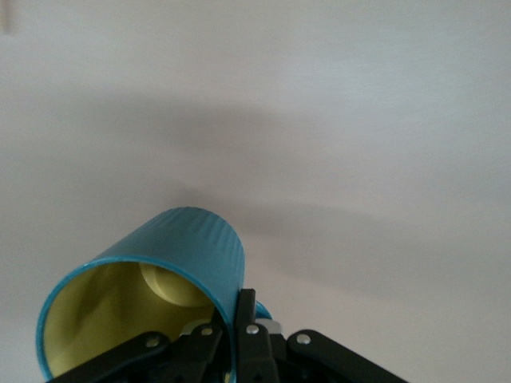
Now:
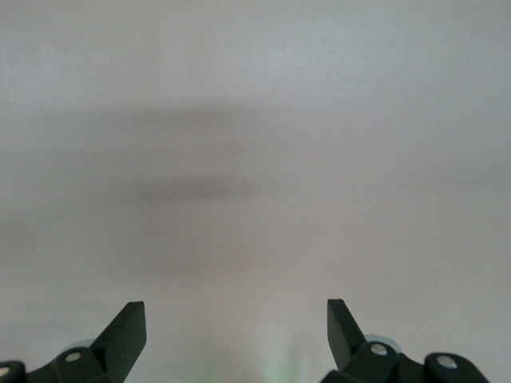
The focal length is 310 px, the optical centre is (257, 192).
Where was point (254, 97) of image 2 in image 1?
[434, 97]
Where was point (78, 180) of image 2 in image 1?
[105, 172]
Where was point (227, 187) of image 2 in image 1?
[339, 235]
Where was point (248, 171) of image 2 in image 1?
[383, 216]
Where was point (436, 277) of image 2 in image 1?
out of view
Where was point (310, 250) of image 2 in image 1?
[440, 360]
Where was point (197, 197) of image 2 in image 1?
[286, 239]
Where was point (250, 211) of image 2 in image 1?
[364, 280]
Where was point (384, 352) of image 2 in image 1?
on the gripper
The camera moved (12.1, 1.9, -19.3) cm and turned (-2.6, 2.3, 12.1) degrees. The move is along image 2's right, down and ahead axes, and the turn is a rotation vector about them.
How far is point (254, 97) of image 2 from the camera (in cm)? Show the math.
Same point in image 1: (434, 97)
Lens distortion: small
With the camera's turn undone = (434, 97) rotated by (2.6, -2.3, -12.1) degrees = (396, 50)
Disparity in x = 396 - 254 = 142 px
Pixels from centre = 396 - 257 = 139 px
Depth = (focal length * move right - pixels from centre * move ahead) / disparity = (310 * 12.1 - 139 * (-19.3)) / 142 = (3751 - (-2682.7)) / 142 = 6433.7 / 142 = 45.3 cm
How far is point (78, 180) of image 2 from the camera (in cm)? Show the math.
Same point in image 1: (105, 172)
Lens distortion: small
With the camera's turn undone = (105, 172) rotated by (2.6, -2.3, -12.1) degrees = (87, 192)
Disparity in y = 192 - 180 = 12 px
Pixels from centre = 192 - 192 = 0 px
Depth = (focal length * move down - pixels from centre * move ahead) / disparity = (310 * 1.9 - 0 * (-19.3)) / 12 = (589 - 0) / 12 = 589 / 12 = 49.1 cm
